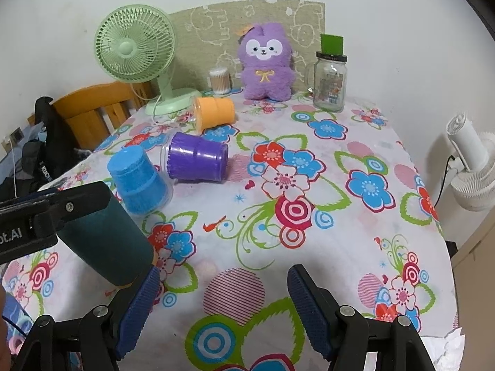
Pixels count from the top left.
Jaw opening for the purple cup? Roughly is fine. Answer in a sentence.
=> I'd put it at 8cm.
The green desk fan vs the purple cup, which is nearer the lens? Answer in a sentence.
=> The purple cup is closer to the camera.
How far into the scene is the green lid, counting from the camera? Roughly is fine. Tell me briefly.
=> Looks like 30cm.
